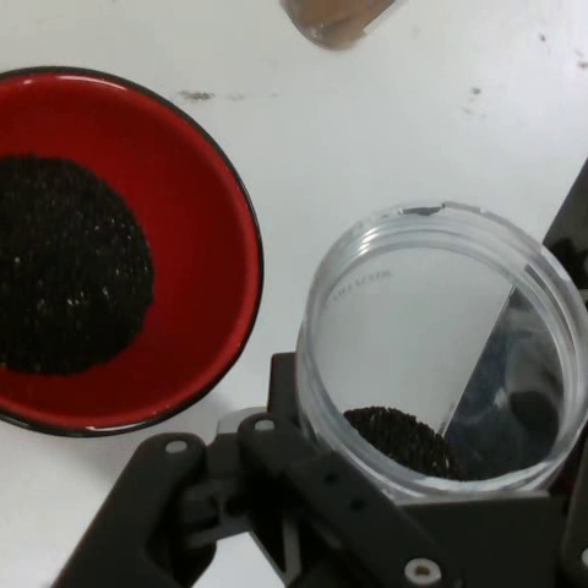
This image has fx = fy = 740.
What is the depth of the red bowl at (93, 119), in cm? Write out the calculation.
Real span ≈ 15.2 cm
Edge pixels: (80, 70), (80, 435)
Span in pixels = 435 - 70 = 365 px
Depth = focal length · real span / span in pixels = 740 · 15.2 / 365 = 30.8 cm
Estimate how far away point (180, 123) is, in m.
0.334
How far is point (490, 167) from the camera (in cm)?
51.9
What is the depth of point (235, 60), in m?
0.430
